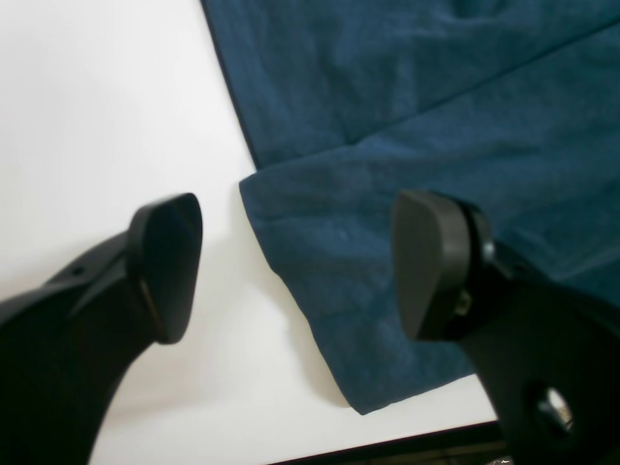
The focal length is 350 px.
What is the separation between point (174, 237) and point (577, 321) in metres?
0.088

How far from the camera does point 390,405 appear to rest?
0.648ft

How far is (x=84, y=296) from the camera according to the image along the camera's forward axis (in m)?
0.068

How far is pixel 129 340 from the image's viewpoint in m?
0.079

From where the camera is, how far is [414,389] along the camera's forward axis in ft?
0.616

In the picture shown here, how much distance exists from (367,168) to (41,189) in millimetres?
205

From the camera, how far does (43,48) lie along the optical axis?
19.7cm

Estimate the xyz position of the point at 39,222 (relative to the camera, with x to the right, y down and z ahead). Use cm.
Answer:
(-17.8, -0.7, 22.6)

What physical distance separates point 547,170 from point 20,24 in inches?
11.50

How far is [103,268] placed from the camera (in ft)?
0.243

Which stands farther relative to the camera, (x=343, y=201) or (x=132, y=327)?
(x=343, y=201)

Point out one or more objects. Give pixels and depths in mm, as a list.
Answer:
- T-shirt (467, 129): 165 mm

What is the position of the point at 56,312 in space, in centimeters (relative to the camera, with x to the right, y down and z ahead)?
(-4.6, 1.5, 6.2)

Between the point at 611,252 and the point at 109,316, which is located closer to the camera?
the point at 109,316

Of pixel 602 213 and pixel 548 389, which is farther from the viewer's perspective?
pixel 602 213

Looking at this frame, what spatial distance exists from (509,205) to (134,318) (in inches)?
6.46

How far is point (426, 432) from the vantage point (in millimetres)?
196

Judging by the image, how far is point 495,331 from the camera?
76mm
